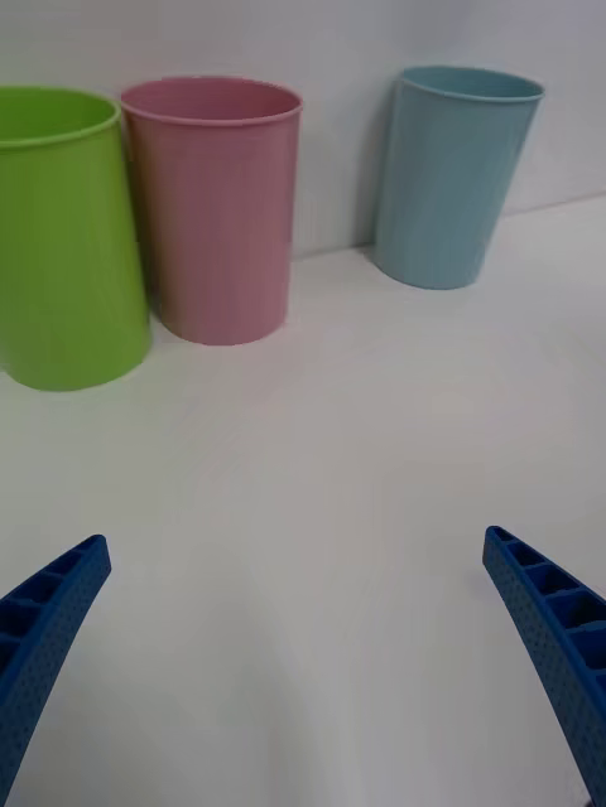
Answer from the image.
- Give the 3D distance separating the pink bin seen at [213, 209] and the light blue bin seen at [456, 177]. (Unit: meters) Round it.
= 0.29
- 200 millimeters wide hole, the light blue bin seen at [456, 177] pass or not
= yes
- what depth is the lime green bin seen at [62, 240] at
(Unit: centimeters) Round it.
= 38
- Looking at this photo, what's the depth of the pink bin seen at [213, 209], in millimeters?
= 436
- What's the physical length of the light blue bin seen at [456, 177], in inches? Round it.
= 11
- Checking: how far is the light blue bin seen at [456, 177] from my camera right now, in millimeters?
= 552
